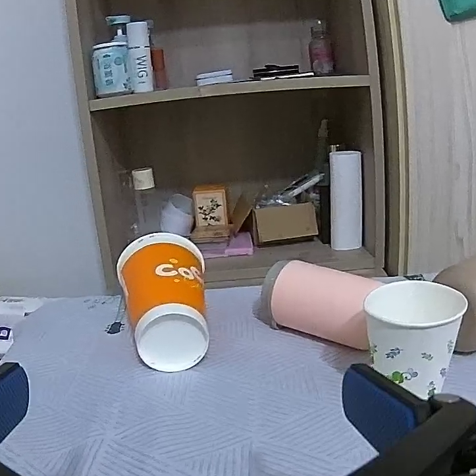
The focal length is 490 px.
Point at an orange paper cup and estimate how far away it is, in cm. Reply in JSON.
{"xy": [168, 308], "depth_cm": 37.9}
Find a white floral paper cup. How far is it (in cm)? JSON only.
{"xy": [415, 338], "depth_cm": 27.2}
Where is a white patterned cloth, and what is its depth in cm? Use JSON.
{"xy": [207, 426], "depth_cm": 32.2}
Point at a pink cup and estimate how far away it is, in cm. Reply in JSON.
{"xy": [319, 305], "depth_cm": 39.5}
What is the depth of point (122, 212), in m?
0.890
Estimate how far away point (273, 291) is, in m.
0.422
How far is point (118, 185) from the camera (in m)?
0.883
